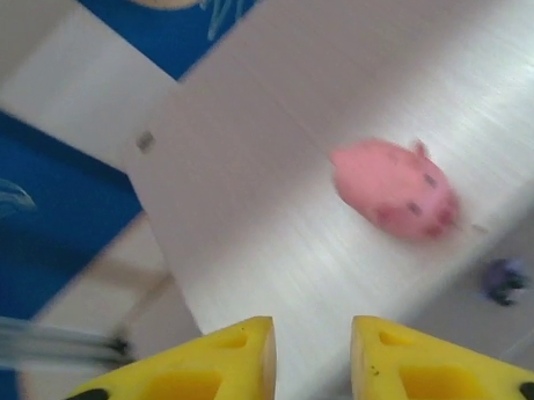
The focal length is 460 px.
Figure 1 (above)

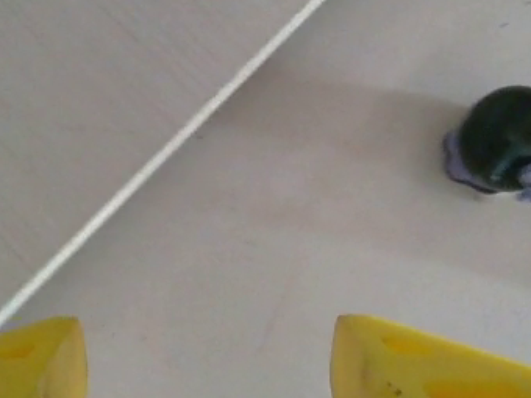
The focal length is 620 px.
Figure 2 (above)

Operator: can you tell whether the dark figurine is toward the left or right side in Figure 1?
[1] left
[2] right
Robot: [2] right
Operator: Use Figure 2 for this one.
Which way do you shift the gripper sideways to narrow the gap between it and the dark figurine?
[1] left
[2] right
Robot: [2] right
